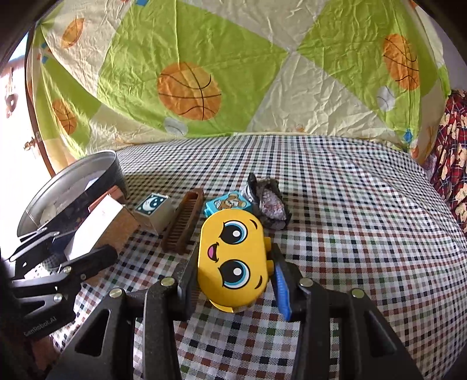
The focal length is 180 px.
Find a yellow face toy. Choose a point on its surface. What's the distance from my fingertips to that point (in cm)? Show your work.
Where the fingertips would meet: pixel (237, 250), depth ≈ 12.9 cm
Yellow face toy: pixel (234, 267), depth ≈ 9.1 cm
Forward = object depth − fingertip depth = 9.1 − 12.9 = -3.8 cm
Right of the fingertips ≈ -0.2 cm
Down from the fingertips ≈ -0.2 cm
Total distance = √(forward² + right² + down²) = √((-3.8)² + (-0.2)² + (-0.2)²) = 3.8 cm
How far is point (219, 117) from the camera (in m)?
0.395
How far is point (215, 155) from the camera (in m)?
0.353
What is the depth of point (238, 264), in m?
0.092
